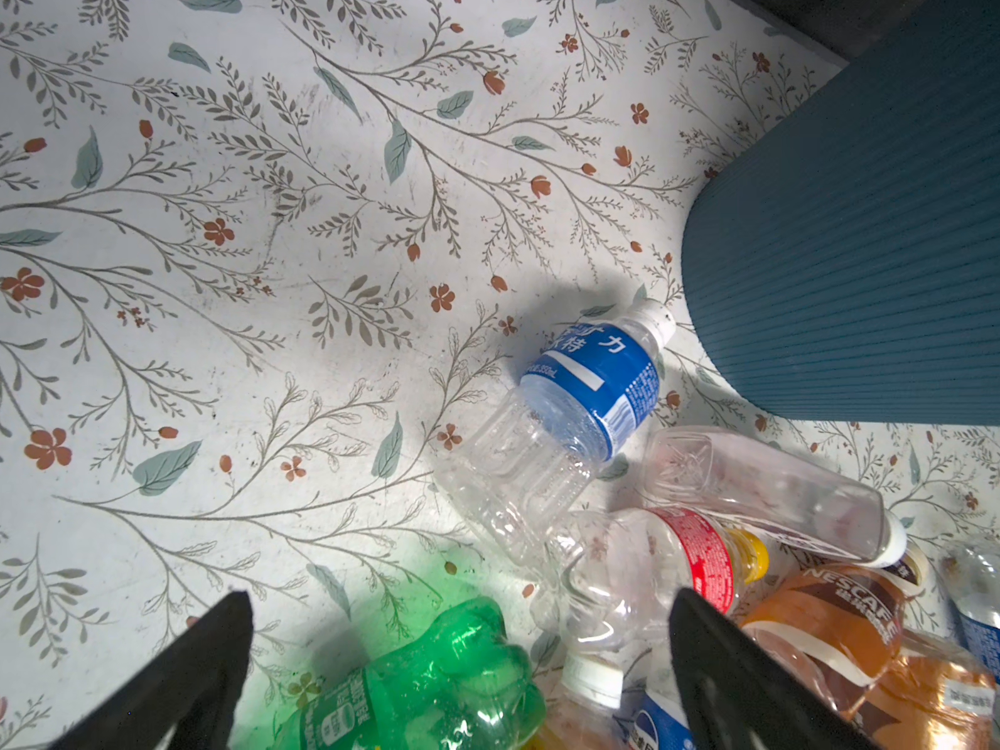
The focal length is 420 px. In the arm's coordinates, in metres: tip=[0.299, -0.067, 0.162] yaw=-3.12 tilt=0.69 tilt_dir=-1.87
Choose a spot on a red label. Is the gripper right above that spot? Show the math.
Red label: at (703, 544)
Spot straight below the gripper: (385, 524)
Gap right in the image ≈ 0.163 m
Gap up in the image ≈ -0.009 m
Image right, in the arm's axes = (cos(yaw), sin(yaw)) = (cos(-3.12), sin(-3.12)) = (-1.000, -0.022)
Image up, in the arm's axes = (-sin(yaw), cos(yaw)) = (0.022, -1.000)
Move = gap right * image right + gap up * image up = 0.163 * (-1.000, -0.022) + (-0.009) * (0.022, -1.000) = (-0.163, 0.005) m
Goal = tip + move = (0.299, -0.067) + (-0.163, 0.005) = (0.136, -0.062) m
Distance to move = sqrt((-0.163)^2 + 0.005^2) = 0.163 m
Lined up (within 0.02 m)? 0.163 >= 0.02, so no
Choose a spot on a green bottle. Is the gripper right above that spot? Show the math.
Green bottle: at (447, 693)
Spot straight below the gripper: (385, 524)
Gap right in the image ≈ 0.025 m
Gap up in the image ≈ -0.064 m
Image right, in the arm's axes = (cos(yaw), sin(yaw)) = (cos(-3.12), sin(-3.12)) = (-1.000, -0.022)
Image up, in the arm's axes = (-sin(yaw), cos(yaw)) = (0.022, -1.000)
Move = gap right * image right + gap up * image up = 0.025 * (-1.000, -0.022) + (-0.064) * (0.022, -1.000) = (-0.026, 0.063) m
Goal = tip + move = (0.299, -0.067) + (-0.026, 0.063) = (0.273, -0.004) m
Distance to move = sqrt((-0.026)^2 + 0.063^2) = 0.068 m
Lined up (within 0.02 m)? 0.068 >= 0.02, so no
